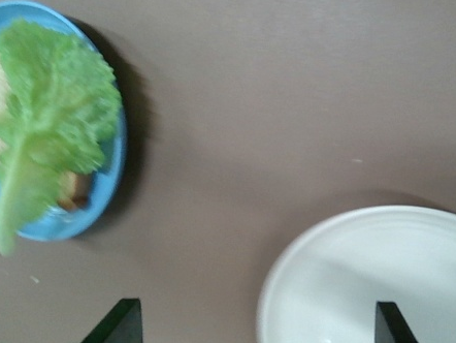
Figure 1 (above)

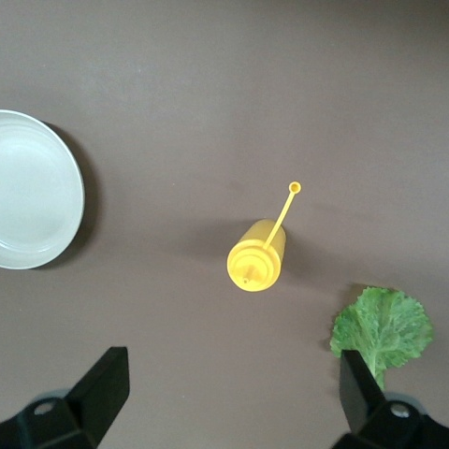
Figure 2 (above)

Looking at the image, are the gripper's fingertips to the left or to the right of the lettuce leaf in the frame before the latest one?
right
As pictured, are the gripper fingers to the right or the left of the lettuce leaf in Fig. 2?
left
